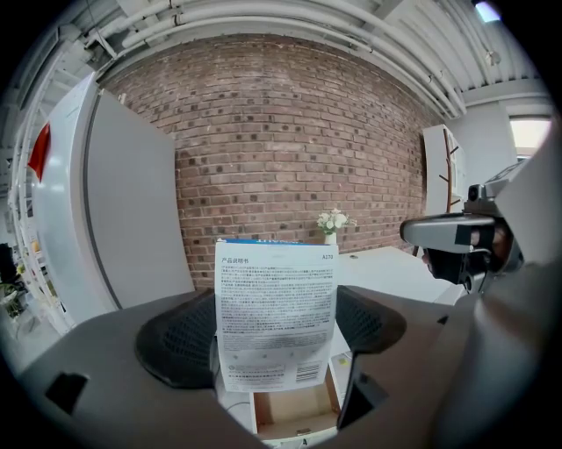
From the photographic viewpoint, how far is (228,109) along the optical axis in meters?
0.62

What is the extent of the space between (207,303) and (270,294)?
3.7cm

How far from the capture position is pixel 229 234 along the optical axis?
77.4cm

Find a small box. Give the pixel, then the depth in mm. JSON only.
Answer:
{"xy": [277, 312], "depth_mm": 75}

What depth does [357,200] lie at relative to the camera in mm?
876

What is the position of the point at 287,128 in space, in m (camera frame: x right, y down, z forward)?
(0.046, -0.585, 0.701)

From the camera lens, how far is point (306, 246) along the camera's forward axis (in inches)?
3.31

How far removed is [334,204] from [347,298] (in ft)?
2.82

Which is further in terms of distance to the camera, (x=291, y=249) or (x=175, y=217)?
(x=175, y=217)

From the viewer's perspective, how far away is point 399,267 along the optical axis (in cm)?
68.0

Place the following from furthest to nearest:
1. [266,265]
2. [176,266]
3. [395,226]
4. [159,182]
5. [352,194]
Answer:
1. [395,226]
2. [352,194]
3. [176,266]
4. [159,182]
5. [266,265]

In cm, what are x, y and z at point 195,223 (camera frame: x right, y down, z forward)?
(-51.2, -0.9, 72.5)

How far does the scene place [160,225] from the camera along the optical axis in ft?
1.57

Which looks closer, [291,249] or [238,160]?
[291,249]

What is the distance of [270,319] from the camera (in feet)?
0.24

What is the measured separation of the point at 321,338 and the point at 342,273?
731 millimetres

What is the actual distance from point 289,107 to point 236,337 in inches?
40.01

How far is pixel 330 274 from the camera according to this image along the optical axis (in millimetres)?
85
